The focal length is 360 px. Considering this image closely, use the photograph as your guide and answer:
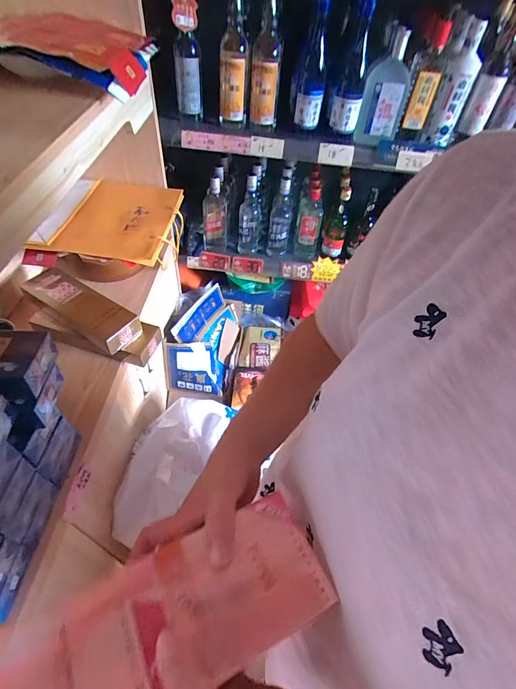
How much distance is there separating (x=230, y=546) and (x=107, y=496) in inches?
24.65

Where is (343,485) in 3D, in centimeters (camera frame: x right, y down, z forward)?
(5.9, 9.6, 24.9)

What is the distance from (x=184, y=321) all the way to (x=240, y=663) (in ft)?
3.223

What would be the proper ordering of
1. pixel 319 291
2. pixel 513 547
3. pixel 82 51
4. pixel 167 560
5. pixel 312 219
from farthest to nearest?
pixel 319 291
pixel 312 219
pixel 82 51
pixel 167 560
pixel 513 547

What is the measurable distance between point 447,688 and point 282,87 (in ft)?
3.653

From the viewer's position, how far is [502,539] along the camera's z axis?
7.02 inches

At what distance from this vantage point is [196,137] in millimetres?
935

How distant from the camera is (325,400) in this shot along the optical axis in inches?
11.25

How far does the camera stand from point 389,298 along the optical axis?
27.0cm

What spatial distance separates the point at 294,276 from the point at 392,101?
551mm

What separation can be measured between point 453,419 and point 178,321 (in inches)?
39.31

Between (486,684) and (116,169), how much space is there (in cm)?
120.5

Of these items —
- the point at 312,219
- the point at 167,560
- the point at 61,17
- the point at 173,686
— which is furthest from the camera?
the point at 312,219

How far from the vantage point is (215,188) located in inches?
44.17

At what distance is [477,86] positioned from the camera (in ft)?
2.924

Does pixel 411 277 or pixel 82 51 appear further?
pixel 82 51

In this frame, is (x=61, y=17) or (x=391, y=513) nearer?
(x=391, y=513)

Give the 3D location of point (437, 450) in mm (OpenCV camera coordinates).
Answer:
(104, 62, 210)

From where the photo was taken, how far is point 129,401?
86.2 centimetres

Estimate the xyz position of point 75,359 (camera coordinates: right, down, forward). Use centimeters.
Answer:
(-39.1, 3.3, 77.7)

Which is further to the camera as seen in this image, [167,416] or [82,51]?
[167,416]

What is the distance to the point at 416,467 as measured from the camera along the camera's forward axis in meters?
0.217

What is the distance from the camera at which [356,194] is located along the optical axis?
3.841ft
